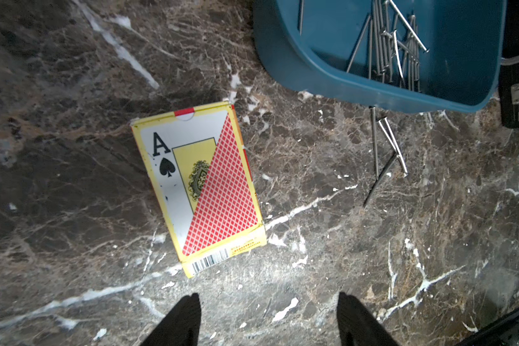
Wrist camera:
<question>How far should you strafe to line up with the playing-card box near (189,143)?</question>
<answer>Left by 2.1 inches.</answer>
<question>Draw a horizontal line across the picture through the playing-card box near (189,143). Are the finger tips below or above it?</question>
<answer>Below.</answer>
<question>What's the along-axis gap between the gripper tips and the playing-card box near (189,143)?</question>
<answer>3.0 inches.</answer>
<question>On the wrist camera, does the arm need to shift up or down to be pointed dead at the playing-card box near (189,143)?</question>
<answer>Up.</answer>
